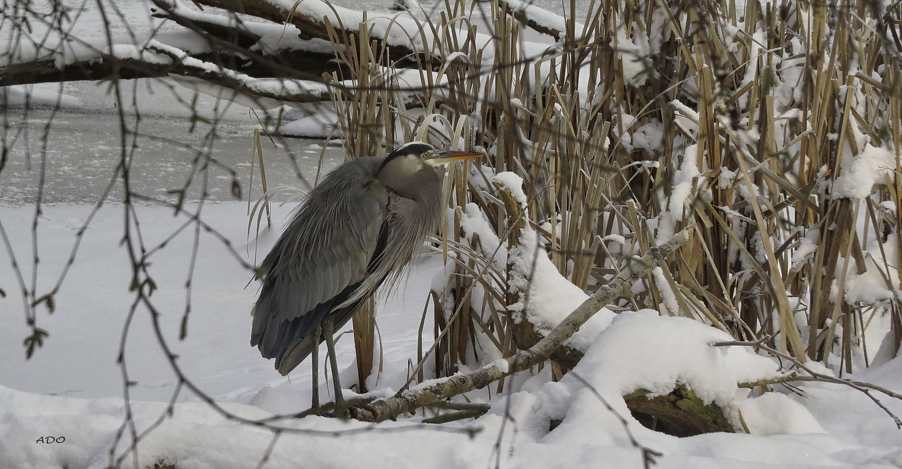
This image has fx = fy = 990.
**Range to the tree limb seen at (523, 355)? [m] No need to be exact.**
2.20 m

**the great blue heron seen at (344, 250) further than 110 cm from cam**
yes

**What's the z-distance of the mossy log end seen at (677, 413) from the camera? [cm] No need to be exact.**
228 cm

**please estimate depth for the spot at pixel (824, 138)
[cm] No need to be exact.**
261 cm

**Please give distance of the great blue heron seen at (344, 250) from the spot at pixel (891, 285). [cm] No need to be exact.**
144 cm

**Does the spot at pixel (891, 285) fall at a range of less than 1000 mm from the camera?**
no

